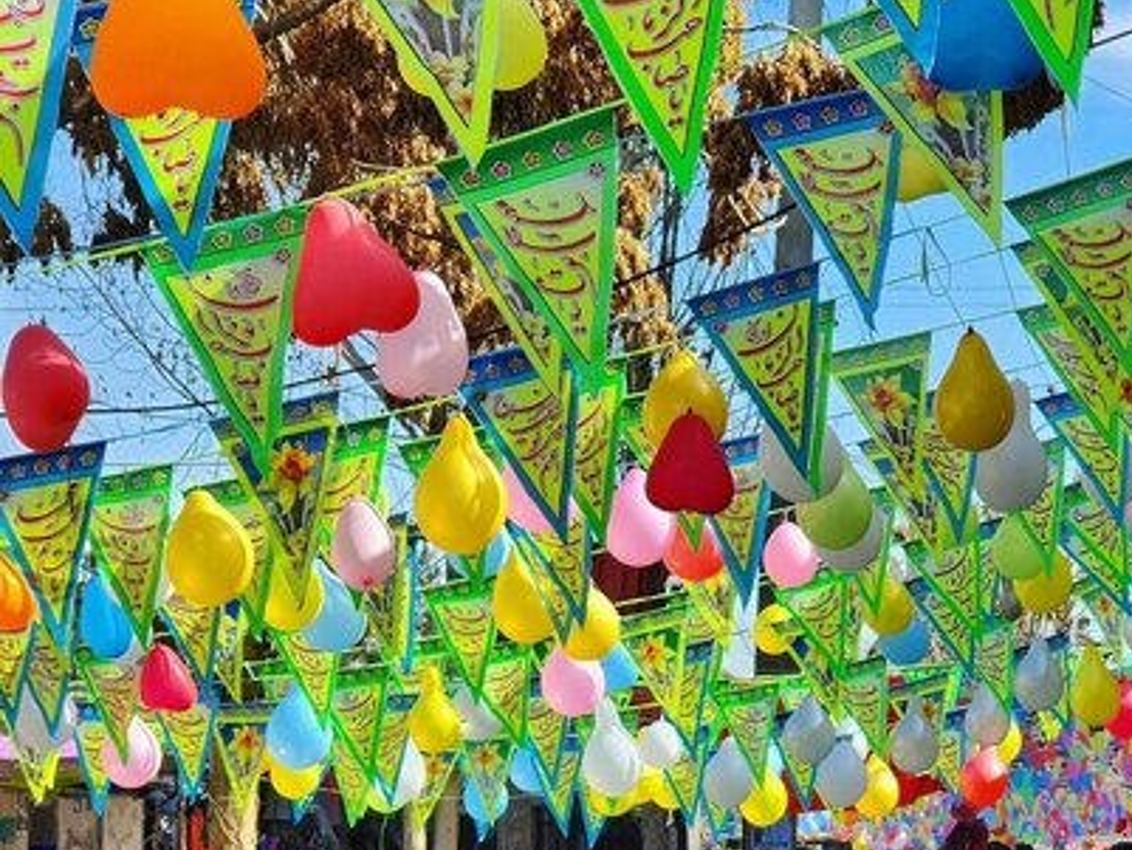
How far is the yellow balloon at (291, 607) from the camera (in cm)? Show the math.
Opposite edges: (276, 567), (276, 632)
True span ≈ 33.8 cm
Span in the image = 632 - 567 = 65 px
Focal length ≈ 2920 px
Depth = focal length × true span / span in the image = 2920 × 33.8 / 65 = 1518.4 cm
